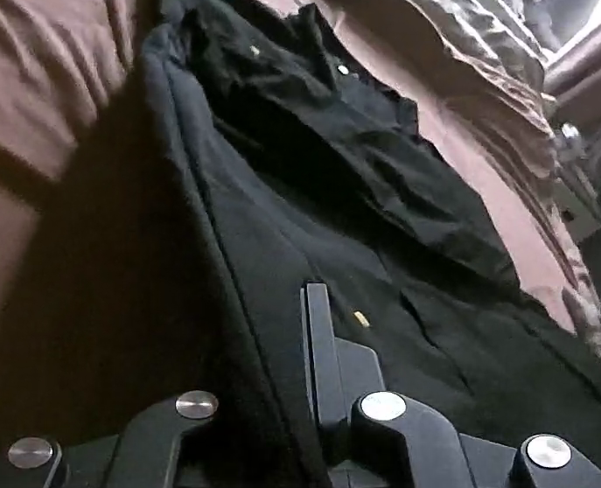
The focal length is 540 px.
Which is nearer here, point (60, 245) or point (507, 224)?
point (60, 245)

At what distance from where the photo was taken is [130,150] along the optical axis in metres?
0.330

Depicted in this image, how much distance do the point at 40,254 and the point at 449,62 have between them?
3.176ft

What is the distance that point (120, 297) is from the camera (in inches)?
10.48

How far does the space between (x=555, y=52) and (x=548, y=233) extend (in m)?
1.382

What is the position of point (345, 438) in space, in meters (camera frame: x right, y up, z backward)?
(0.008, -0.034, -0.088)

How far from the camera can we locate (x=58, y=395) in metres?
0.223

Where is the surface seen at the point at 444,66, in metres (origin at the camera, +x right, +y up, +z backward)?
(0.300, 0.355, -1.025)

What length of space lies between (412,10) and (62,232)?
0.907m

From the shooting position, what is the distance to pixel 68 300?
0.251 metres

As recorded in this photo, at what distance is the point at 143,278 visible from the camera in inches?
10.89

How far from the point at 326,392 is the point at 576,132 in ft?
6.540

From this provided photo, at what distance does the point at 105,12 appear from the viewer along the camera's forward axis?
0.415 m

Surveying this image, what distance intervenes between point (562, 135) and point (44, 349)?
1.936m

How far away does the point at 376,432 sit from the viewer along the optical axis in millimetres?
84

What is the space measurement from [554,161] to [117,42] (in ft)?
3.630

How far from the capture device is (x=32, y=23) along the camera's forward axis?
33.0 cm

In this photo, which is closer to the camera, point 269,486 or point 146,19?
point 269,486

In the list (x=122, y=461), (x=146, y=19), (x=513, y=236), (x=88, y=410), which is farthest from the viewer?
(x=513, y=236)

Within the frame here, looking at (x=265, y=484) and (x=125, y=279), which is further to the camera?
(x=125, y=279)

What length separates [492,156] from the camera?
104.4 cm

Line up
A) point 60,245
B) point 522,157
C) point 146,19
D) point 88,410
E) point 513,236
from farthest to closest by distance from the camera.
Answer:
1. point 522,157
2. point 513,236
3. point 146,19
4. point 60,245
5. point 88,410

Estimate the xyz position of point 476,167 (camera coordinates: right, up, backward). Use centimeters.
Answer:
(32.2, 13.3, -93.5)
